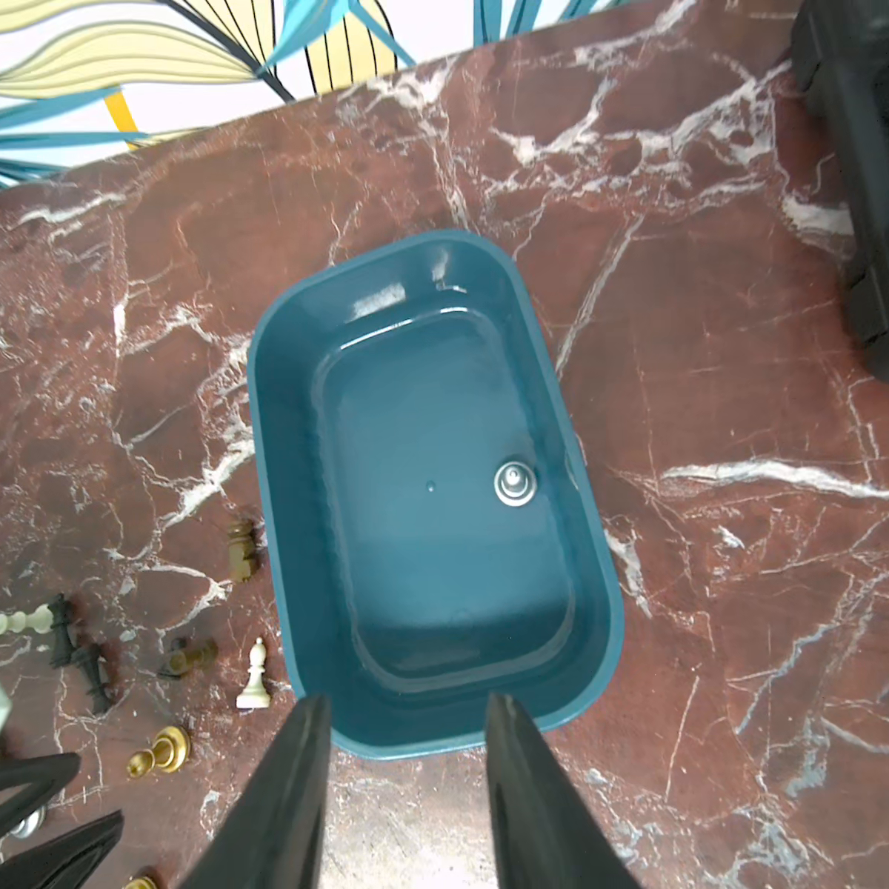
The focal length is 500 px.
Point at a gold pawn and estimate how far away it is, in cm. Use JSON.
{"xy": [167, 754], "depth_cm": 31.5}
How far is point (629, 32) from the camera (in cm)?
35.9
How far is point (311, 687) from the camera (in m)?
0.26
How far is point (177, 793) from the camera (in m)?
0.32
